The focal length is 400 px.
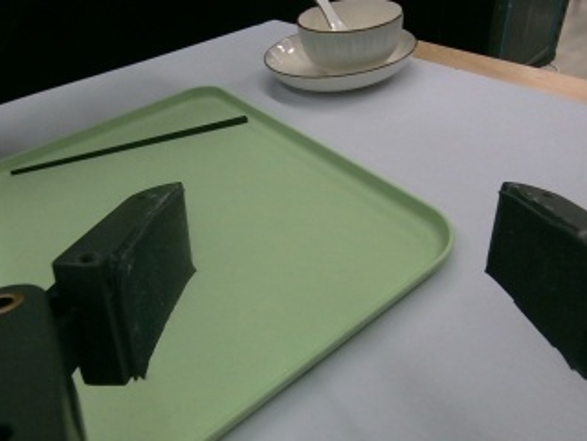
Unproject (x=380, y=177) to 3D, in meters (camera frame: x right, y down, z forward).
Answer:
(0.064, -0.032, 0.290)

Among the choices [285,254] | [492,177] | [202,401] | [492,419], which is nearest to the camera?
[492,419]

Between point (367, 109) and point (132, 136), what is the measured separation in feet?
0.815

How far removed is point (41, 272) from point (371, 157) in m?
0.265

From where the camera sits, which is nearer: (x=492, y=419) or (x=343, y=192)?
(x=492, y=419)

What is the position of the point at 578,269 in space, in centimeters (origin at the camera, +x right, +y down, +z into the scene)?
(5.7, 1.0, 7.6)

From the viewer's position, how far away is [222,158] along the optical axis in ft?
1.208

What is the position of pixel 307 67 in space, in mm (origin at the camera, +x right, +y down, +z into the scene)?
(17, -187, 487)

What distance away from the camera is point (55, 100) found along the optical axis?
22.45 inches

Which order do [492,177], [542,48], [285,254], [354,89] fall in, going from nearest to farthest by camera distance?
[285,254] < [492,177] < [354,89] < [542,48]

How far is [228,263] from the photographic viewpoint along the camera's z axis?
266 mm

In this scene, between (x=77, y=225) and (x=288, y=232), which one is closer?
(x=288, y=232)

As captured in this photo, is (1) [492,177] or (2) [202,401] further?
(1) [492,177]

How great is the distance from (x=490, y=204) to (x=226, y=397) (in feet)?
0.686

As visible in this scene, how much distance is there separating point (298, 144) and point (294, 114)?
7.5 cm

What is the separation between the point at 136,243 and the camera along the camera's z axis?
76 millimetres

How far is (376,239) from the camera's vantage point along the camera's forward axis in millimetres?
259

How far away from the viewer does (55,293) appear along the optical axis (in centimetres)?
7.2

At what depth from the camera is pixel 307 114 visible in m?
0.420

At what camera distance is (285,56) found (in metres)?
0.501

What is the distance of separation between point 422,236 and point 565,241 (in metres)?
0.178

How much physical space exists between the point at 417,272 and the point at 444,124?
0.188 m

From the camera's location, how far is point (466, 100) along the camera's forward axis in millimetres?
391
